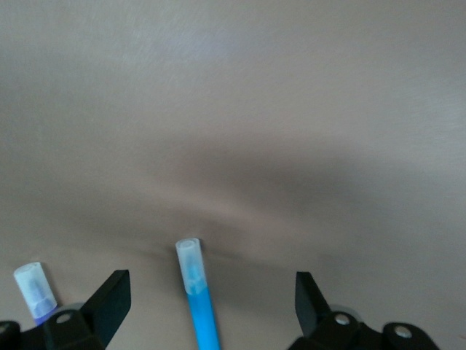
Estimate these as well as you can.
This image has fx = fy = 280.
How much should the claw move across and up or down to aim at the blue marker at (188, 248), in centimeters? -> 2.0 cm left, 0.9 cm up.
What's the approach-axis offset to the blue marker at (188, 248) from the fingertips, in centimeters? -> Roughly 2.4 cm.
